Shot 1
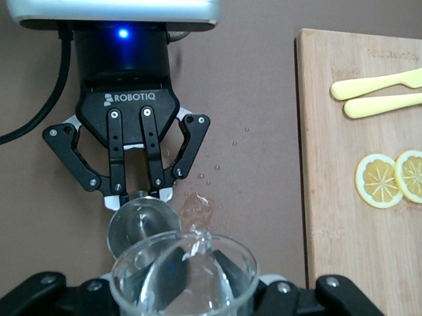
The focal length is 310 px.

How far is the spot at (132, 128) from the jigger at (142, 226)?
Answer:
7.2 cm
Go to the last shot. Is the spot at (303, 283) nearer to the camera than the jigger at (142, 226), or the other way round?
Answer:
the jigger at (142, 226)
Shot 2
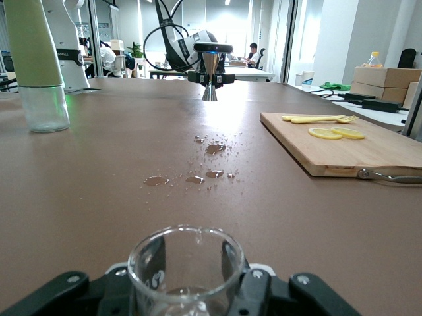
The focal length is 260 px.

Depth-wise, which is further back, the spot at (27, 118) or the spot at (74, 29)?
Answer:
the spot at (74, 29)
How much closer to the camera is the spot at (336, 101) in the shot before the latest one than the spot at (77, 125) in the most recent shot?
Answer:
17.8 cm
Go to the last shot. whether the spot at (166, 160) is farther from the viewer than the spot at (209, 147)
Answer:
no
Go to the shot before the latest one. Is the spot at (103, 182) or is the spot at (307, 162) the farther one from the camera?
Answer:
the spot at (307, 162)
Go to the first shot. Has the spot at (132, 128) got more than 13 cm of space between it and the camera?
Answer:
yes
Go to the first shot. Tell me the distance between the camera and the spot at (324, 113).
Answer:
34.6 cm
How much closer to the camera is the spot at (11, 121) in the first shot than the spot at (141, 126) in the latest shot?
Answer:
20.6 cm
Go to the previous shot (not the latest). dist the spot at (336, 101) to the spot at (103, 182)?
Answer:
26.6 cm
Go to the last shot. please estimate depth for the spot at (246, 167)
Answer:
35.4 cm
